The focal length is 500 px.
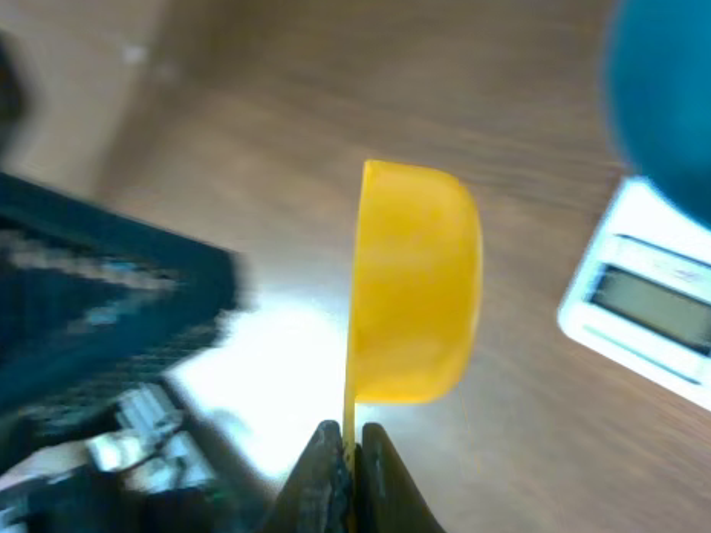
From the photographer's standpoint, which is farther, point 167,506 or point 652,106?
point 167,506

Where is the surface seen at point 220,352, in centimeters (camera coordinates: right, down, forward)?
(-13.6, 8.7, 50.2)

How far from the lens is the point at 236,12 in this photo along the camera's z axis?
61.0 cm

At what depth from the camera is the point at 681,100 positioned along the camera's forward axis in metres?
0.23

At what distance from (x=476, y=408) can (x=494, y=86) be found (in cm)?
22.6

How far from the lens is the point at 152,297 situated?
126mm

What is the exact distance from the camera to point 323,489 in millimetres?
67

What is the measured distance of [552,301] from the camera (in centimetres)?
30.2

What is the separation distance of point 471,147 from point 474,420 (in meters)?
0.19

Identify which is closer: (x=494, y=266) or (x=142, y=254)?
(x=142, y=254)

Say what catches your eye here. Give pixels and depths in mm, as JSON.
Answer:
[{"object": "scale", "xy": [696, 335], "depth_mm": 238}, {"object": "yellow scoop", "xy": [415, 281], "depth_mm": 101}]

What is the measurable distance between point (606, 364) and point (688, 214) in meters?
0.12

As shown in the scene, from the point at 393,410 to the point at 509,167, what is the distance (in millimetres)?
189

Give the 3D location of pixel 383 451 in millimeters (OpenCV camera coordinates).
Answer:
(4, 29, 78)

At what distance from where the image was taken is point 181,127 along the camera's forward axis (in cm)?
64.1

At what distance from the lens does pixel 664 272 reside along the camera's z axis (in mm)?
249

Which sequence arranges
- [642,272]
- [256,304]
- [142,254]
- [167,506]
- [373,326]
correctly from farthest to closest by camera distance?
[256,304], [167,506], [642,272], [142,254], [373,326]

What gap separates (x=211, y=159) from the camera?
58.0 cm
